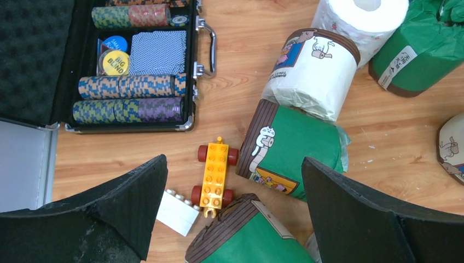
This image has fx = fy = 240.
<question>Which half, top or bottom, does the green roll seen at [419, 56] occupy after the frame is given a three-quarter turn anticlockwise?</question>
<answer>bottom</answer>
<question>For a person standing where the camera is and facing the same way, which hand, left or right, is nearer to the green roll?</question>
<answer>right</answer>
